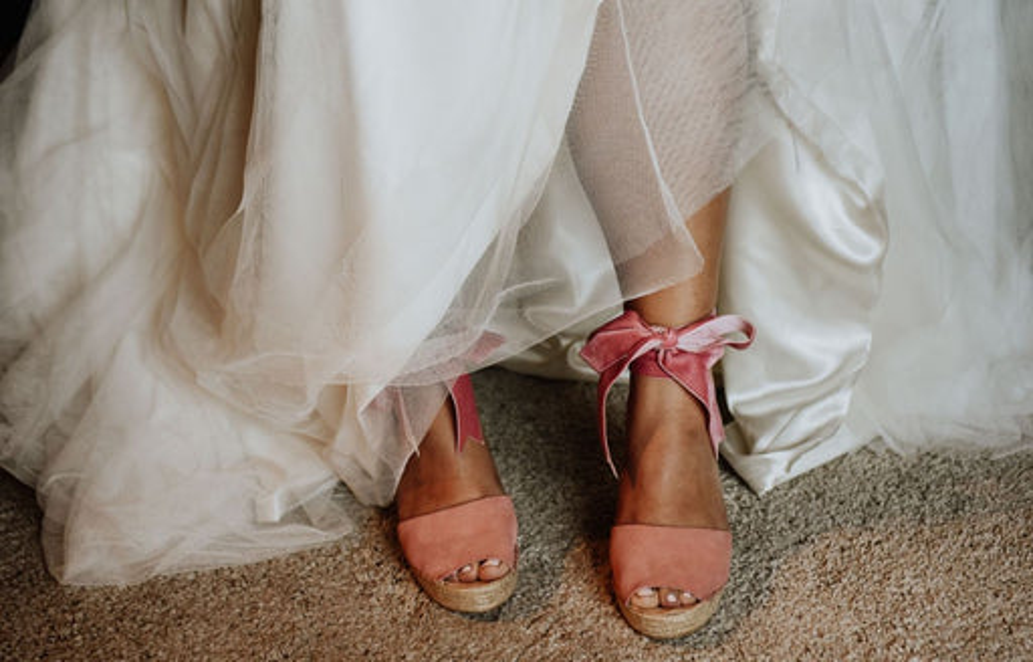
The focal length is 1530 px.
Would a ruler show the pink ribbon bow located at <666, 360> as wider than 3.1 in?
Yes
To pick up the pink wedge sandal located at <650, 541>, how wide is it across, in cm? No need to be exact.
8 cm
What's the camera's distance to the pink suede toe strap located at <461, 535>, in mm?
1160 mm
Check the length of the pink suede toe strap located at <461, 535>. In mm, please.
88 mm
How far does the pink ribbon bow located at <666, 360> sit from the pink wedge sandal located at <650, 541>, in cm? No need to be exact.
15 cm
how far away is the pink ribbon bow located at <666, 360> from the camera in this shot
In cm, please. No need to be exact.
119 cm
